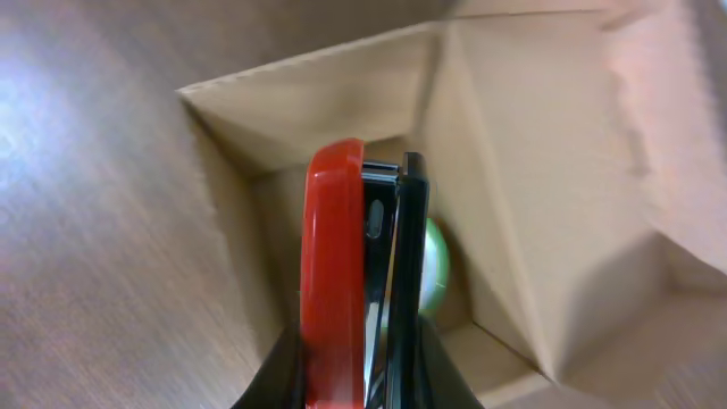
Query: how far is it the surface at (395, 134) to the surface at (187, 174)
Result: ~0.157 m
Query: Is the surface at (395, 134) less than 0.6 m away from where the picture was taken? (yes/no)
Result: yes
Query: Quick one: depth of the surface at (102, 197)?
Result: ~0.265 m
Query: Could you estimate how far the surface at (113, 135) is from the camera?
Result: ~0.266 m
Query: Estimate the depth separation of the surface at (187, 174) relative to the surface at (569, 172).
Result: ~0.061 m
Query: In this picture, how far from the camera is the surface at (132, 118)?
Result: ~0.267 m
Query: Give an estimate of the distance between the surface at (74, 270) and the surface at (113, 135).
Result: ~0.101 m
